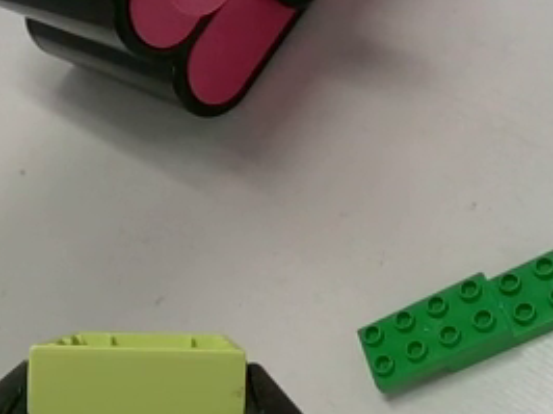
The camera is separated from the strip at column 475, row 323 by 14 inches.
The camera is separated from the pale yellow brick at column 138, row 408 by 5 inches.
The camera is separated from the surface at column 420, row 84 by 19 inches.
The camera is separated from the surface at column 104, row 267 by 21 inches.
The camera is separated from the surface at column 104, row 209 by 22 inches.
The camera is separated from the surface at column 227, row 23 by 20 inches.
